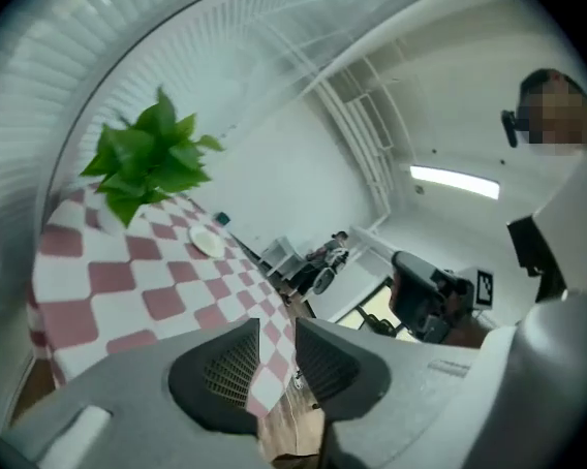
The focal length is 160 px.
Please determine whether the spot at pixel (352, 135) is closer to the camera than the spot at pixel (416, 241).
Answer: Yes
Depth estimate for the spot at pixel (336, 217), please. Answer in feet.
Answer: 10.7
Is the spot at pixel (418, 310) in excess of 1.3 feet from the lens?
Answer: No
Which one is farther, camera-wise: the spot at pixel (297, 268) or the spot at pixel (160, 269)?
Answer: spot at pixel (297, 268)
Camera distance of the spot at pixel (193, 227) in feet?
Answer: 1.7
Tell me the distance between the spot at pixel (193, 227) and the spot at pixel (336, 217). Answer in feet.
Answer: 10.0
